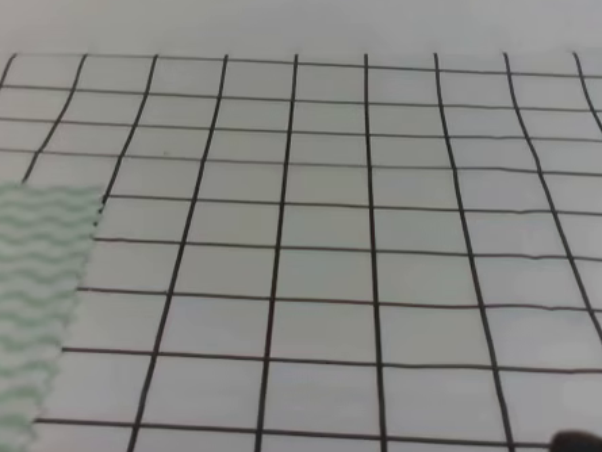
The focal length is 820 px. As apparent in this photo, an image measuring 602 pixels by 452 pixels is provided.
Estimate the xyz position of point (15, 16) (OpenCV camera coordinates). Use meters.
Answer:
(-0.183, -0.133, 0.533)

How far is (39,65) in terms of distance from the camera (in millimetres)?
533

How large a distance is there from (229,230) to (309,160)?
7.9 cm

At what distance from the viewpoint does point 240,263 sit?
15.35 inches

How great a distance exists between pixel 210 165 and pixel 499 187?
6.22 inches

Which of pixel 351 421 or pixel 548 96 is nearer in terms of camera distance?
pixel 351 421

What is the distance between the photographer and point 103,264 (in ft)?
1.254

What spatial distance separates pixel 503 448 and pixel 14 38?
0.406 meters

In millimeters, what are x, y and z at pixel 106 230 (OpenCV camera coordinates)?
(-96, 2, 403)

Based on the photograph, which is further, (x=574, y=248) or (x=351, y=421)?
(x=574, y=248)

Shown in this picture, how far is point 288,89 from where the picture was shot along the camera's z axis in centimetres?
52.8

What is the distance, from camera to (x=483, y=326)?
1.198 ft

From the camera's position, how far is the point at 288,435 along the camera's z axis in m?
0.310

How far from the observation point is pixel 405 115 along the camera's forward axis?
511mm

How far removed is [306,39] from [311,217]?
16.8 cm

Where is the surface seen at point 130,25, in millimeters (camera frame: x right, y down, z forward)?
(-110, -129, 537)

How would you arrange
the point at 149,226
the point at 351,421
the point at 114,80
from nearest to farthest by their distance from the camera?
the point at 351,421, the point at 149,226, the point at 114,80

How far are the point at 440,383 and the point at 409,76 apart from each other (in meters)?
0.270

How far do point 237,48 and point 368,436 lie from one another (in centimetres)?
31.2

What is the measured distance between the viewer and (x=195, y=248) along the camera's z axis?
0.397 m

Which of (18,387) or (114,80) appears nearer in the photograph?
(18,387)

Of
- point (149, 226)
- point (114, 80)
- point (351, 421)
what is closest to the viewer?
point (351, 421)

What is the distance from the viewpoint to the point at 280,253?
39.7 centimetres
